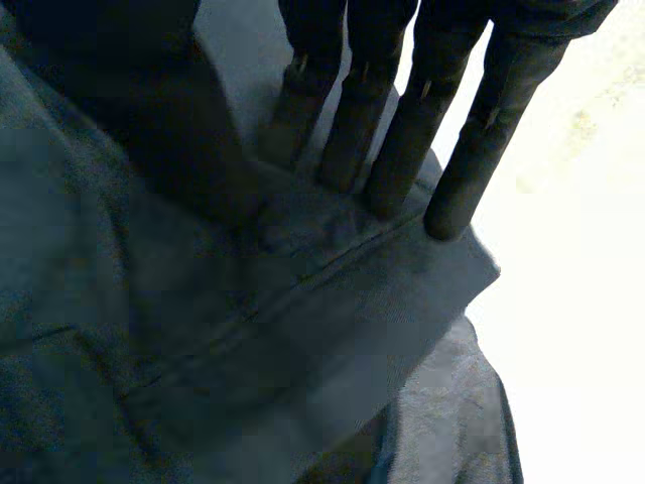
Query: depth from camera for point (627, 300)
Result: 48 centimetres.
Query: Work out how far point (563, 200) is from the camera's viewpoint.
Result: 53 centimetres.
Query: Depth of point (550, 195) from the viewer?
Result: 54 centimetres.
Query: How far is point (563, 141) from me, looking through this camera?
Result: 53 centimetres.
Query: Work out how far point (630, 220) is from the camera's viewpoint.
Result: 48 centimetres.
Query: Estimate depth: point (567, 226).
Result: 53 centimetres.
Query: depth of point (584, 124)
Result: 51 centimetres.
